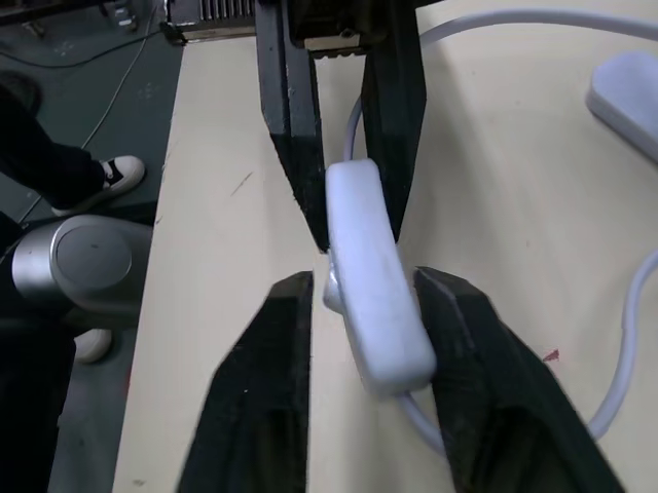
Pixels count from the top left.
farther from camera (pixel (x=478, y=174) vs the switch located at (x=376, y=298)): Pixel (x=478, y=174).
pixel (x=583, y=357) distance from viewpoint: 16 centimeters.
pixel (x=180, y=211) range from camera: 21 centimeters.
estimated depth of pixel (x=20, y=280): 30 centimeters.
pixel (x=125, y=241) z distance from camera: 33 centimeters.
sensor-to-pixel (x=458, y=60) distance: 23 centimeters.
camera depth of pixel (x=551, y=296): 17 centimeters.
